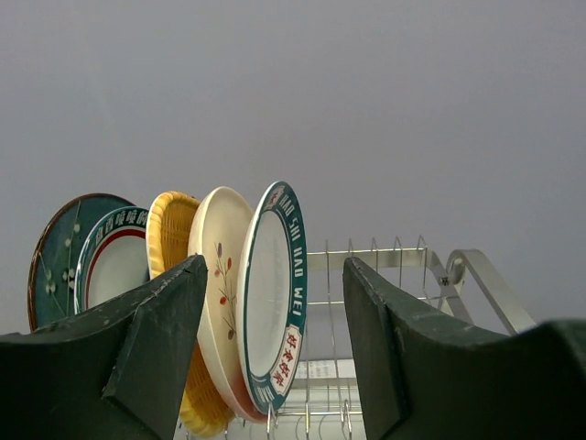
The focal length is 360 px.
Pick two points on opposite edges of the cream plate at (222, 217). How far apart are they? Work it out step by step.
Actual span ~ 16.9 cm
Edge pixels: (217, 188), (231, 407)
Span in the image = sqrt((231 - 217)**2 + (407 - 188)**2) = 219 px
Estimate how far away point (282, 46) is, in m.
0.448
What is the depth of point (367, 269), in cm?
12.6
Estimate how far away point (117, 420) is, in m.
0.076
